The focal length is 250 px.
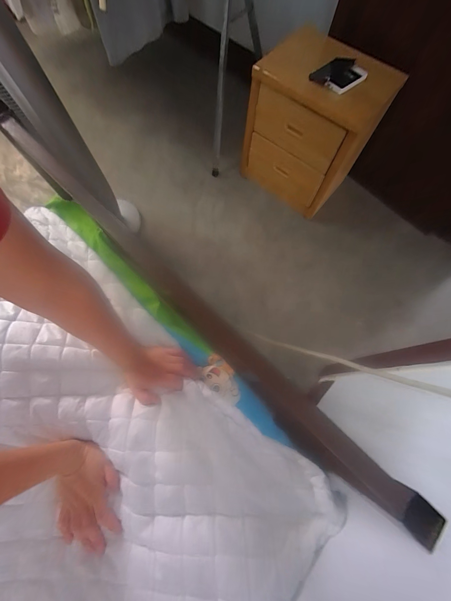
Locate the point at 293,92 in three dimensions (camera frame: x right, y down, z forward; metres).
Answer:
(0.233, -0.710, 0.855)

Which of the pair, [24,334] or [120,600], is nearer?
[120,600]

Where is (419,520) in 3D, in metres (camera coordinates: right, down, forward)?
(0.211, 0.240, 0.273)

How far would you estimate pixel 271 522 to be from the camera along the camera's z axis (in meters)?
0.39

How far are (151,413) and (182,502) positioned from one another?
0.15m

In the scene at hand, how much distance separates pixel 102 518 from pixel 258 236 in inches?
45.87

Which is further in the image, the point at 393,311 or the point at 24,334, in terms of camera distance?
the point at 393,311

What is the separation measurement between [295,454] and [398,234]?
4.054ft

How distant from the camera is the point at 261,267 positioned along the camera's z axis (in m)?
1.29

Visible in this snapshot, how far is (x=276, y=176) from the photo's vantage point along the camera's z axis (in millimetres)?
1201

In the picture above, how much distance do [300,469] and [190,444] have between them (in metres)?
0.19

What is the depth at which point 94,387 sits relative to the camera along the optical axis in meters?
0.49

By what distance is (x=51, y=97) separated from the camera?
68.6 centimetres

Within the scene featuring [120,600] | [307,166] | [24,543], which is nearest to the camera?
[120,600]

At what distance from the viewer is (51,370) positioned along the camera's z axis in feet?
1.55

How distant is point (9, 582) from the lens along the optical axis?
398 millimetres

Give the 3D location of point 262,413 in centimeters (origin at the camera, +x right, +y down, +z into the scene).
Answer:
(7.0, 21.3, 47.4)

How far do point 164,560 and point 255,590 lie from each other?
139 millimetres

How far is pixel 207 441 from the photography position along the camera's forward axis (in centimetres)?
42.3

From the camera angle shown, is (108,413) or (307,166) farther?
(307,166)

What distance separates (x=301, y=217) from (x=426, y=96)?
0.64 metres

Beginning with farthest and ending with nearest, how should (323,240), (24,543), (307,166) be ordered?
(323,240)
(307,166)
(24,543)

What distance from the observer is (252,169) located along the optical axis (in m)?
1.27
